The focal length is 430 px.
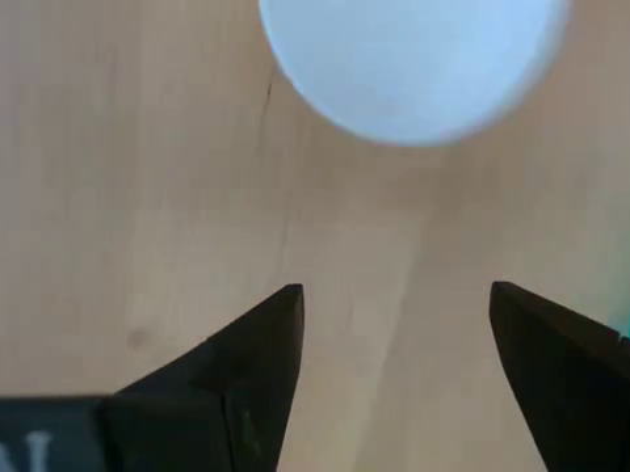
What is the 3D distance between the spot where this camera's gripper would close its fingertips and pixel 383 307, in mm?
42

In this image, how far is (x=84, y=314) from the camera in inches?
5.66

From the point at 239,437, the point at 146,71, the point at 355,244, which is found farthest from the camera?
the point at 355,244

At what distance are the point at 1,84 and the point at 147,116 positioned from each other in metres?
0.04

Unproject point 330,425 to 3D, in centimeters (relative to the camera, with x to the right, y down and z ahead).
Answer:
(0.6, 7.5, 16.7)

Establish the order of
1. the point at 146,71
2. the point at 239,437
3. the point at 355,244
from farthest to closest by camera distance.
the point at 355,244 → the point at 146,71 → the point at 239,437

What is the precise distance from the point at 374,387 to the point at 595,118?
12.1 cm

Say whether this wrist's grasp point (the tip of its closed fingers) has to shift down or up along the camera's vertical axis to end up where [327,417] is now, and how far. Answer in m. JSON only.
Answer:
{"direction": "down", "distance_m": 0.052}

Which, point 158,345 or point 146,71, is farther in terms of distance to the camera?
point 158,345

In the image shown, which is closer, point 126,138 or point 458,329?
point 126,138

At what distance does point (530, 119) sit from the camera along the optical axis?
126 mm

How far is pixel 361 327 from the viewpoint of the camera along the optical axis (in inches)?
5.95

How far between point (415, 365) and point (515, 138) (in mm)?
89

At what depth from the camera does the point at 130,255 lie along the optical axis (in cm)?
13.7

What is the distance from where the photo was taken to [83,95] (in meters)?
0.12

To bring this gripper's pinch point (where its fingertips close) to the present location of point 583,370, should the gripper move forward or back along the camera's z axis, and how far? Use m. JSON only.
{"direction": "back", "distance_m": 0.045}

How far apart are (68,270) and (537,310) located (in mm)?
133

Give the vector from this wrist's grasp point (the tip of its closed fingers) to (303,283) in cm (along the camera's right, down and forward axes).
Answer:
(-2.4, -0.3, 3.6)

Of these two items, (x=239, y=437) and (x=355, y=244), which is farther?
(x=355, y=244)

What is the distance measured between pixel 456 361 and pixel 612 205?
0.261 feet

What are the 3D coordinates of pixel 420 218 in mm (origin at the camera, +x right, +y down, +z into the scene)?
(35, -6, 137)

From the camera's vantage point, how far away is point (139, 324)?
0.480 feet

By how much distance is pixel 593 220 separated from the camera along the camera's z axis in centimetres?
14.0

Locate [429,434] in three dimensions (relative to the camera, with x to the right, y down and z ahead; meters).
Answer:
(0.048, 0.083, 0.172)

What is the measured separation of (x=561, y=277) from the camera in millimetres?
148

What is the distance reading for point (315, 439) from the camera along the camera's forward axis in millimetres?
170
